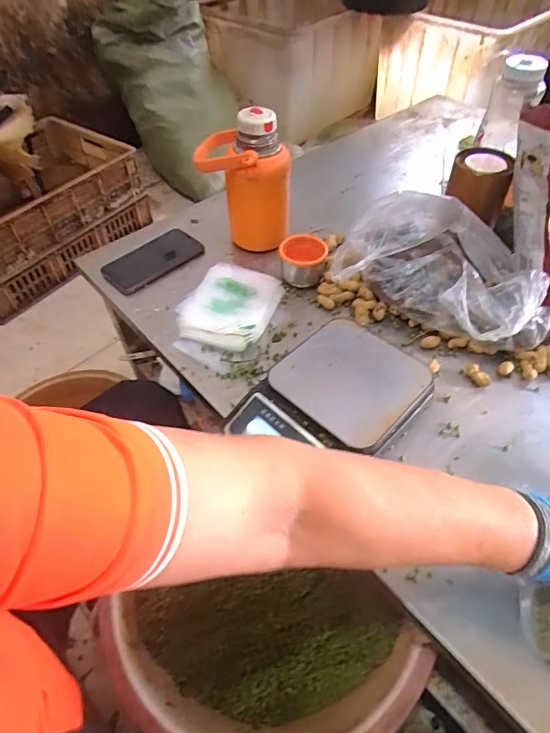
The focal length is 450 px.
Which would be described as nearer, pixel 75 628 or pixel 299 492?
pixel 299 492

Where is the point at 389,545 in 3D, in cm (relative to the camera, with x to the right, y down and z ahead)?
(7.3, 11.4, 29.1)

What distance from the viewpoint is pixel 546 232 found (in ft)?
1.737

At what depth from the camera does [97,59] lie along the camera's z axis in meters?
1.856

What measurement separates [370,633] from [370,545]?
304mm

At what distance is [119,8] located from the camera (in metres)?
1.663

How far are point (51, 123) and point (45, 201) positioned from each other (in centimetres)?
57.2

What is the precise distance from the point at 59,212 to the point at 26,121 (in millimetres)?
268

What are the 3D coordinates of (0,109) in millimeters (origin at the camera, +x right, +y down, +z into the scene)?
(-699, -656, 1137)

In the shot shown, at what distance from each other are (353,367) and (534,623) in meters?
0.287

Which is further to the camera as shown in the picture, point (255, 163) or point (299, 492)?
point (255, 163)

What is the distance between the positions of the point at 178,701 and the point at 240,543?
1.168 feet

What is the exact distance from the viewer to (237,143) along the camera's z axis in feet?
2.114

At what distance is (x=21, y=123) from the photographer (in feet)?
3.733

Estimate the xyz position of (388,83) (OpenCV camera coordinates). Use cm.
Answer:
(52.2, -130.5, 202.9)

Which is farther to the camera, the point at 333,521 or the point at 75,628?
the point at 75,628

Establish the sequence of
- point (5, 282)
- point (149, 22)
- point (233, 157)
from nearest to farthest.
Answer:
point (233, 157) → point (5, 282) → point (149, 22)

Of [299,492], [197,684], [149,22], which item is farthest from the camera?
[149,22]

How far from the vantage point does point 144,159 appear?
2029 mm

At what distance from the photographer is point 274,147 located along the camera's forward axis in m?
0.644

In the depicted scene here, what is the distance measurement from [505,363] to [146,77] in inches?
70.95

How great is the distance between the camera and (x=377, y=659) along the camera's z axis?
1.703 ft

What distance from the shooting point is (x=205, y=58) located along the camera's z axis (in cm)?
170.6
